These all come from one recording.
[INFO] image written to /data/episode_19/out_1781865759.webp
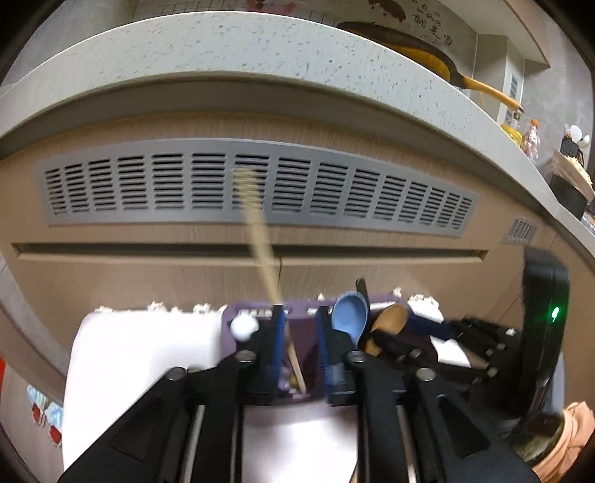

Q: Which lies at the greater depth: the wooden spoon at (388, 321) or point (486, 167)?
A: Point (486, 167).
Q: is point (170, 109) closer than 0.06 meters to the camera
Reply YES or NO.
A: NO.
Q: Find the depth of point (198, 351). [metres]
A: 0.22 meters.
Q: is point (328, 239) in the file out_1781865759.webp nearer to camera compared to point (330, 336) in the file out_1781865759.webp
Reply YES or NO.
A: NO.
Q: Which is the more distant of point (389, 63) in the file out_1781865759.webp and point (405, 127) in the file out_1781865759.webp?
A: Point (405, 127) in the file out_1781865759.webp.
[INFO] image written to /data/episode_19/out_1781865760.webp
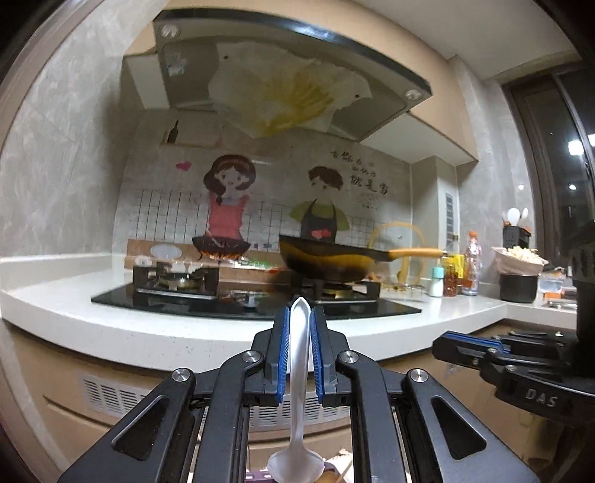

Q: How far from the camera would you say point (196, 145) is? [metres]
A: 0.77 meters.
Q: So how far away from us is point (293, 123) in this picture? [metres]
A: 0.73 meters.
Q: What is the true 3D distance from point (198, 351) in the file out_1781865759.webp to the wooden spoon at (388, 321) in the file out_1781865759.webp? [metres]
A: 0.20 meters.
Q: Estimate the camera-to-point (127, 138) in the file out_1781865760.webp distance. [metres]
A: 0.62 meters.
